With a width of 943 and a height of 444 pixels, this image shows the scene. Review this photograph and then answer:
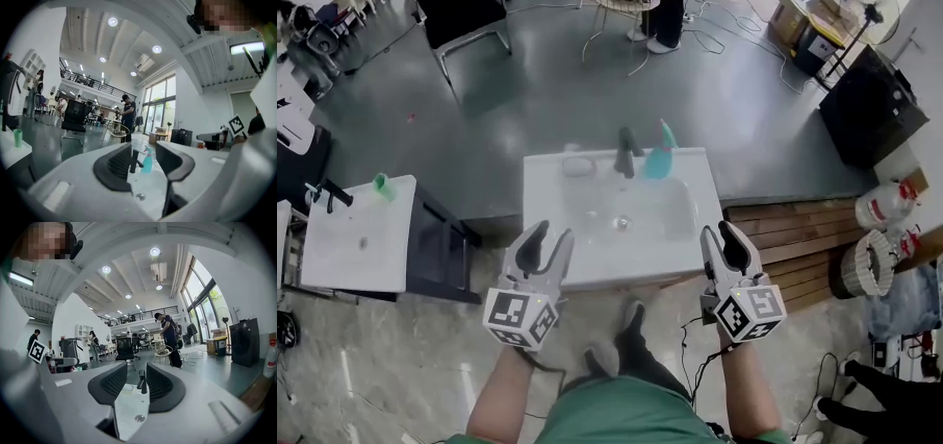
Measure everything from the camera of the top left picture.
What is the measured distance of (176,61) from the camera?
10.135ft

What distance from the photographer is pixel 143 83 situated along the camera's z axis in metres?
5.84

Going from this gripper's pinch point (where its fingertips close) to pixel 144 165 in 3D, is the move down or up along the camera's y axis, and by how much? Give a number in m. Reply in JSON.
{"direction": "down", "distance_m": 0.359}

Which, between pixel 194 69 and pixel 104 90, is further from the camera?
pixel 104 90

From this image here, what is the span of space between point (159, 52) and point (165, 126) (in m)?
4.27

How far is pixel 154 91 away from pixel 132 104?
155.75 inches

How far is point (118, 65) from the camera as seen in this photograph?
18.194ft

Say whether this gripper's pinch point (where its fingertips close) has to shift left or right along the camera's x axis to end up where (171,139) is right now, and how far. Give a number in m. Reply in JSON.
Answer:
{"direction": "right", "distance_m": 1.061}

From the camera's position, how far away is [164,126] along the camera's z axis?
3.59m

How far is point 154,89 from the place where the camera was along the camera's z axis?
209.56 inches

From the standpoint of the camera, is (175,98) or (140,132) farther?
(140,132)

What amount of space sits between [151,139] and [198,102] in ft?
8.69

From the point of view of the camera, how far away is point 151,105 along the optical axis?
5.05 metres

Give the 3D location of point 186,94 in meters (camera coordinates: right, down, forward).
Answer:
(2.159, -0.720, 2.677)

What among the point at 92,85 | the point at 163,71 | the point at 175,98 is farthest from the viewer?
the point at 92,85

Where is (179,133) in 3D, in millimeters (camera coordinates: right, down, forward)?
(1284, 765, 1884)

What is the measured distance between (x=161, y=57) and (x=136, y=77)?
3.27 metres

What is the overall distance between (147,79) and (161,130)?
4206 millimetres

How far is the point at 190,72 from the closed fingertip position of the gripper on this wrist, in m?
2.15

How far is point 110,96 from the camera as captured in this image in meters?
5.21

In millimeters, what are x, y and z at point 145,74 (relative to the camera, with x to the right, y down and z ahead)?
(483, -3348, 5760)

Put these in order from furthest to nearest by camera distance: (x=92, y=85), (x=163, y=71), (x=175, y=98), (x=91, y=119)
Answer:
1. (x=92, y=85)
2. (x=163, y=71)
3. (x=91, y=119)
4. (x=175, y=98)

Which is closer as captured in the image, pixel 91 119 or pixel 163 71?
pixel 91 119

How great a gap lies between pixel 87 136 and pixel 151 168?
2260 mm

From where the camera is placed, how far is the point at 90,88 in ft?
14.39

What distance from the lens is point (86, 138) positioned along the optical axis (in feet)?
5.03

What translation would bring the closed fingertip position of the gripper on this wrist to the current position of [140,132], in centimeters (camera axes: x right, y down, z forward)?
(1.9, 175.7, 508.1)
